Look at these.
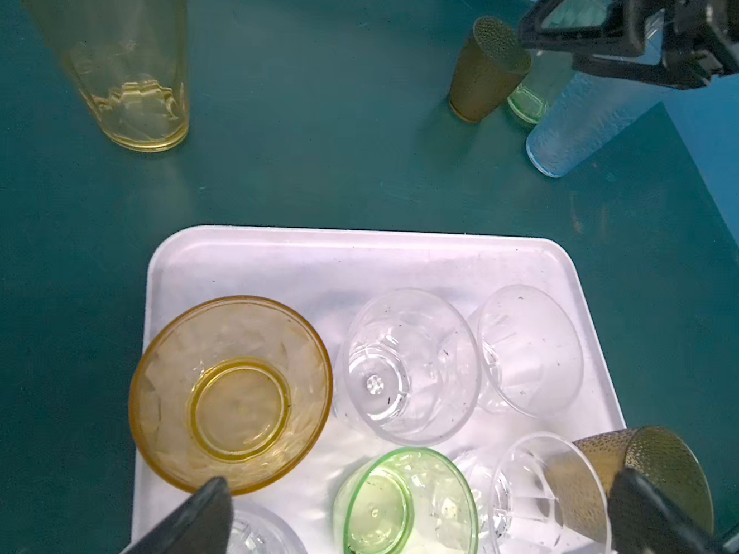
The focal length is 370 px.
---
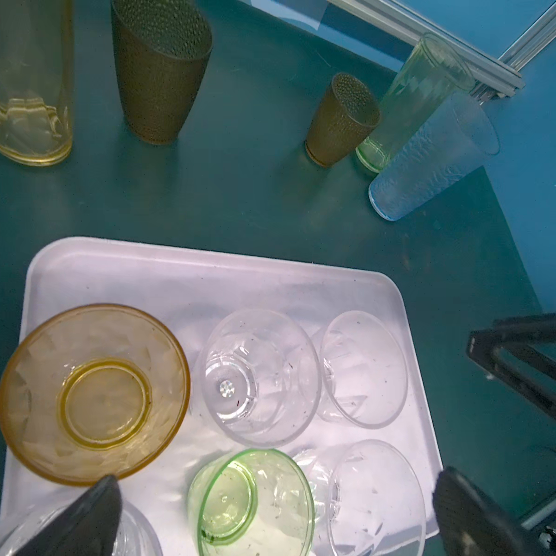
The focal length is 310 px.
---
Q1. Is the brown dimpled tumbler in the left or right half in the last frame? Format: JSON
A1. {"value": "left"}

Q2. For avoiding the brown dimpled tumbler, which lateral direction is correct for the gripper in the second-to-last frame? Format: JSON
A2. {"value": "left"}

